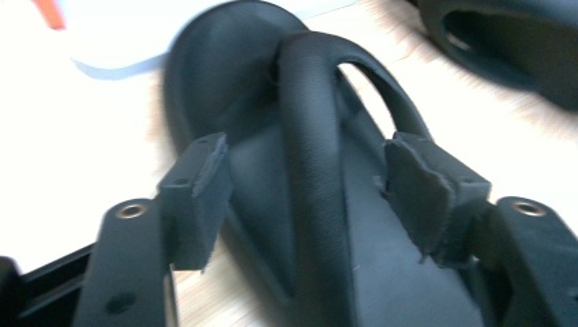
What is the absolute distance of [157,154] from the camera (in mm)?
157

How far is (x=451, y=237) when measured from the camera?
3.04 inches

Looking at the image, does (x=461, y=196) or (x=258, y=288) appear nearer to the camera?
(x=461, y=196)

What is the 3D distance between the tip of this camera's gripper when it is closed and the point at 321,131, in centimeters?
1.0

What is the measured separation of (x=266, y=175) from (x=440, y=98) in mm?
178

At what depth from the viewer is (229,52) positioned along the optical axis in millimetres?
177

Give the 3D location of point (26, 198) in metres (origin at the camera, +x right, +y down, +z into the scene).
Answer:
(-0.117, 0.015, 0.131)

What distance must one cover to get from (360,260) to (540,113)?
273mm

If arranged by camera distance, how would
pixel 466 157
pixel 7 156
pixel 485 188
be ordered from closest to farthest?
pixel 485 188, pixel 7 156, pixel 466 157

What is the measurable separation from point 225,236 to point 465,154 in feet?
0.66

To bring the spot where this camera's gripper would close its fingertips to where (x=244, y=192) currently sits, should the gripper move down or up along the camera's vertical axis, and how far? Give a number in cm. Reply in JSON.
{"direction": "down", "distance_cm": 2.0}

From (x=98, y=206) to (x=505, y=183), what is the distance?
286 mm

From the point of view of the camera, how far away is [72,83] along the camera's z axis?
0.509 feet

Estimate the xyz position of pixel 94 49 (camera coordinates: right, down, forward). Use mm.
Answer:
(-107, -63, 161)

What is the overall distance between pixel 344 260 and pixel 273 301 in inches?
2.22

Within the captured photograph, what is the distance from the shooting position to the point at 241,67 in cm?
18.0

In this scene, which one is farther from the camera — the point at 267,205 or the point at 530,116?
the point at 530,116

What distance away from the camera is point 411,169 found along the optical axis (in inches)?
3.60

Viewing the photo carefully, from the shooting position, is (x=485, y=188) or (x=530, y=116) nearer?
(x=485, y=188)

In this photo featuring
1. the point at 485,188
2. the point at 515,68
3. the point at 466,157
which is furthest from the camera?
the point at 515,68

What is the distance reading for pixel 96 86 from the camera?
0.16m

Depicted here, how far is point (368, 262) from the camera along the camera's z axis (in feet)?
0.55

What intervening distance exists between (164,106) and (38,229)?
0.08 metres

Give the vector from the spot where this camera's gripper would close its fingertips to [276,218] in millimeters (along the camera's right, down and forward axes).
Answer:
(-12, 34, 51)

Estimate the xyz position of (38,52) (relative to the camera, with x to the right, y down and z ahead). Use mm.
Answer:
(-132, -59, 155)

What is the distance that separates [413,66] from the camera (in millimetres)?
256

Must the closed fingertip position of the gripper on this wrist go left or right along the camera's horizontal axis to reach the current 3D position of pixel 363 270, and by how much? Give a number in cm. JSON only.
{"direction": "right", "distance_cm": 3.7}
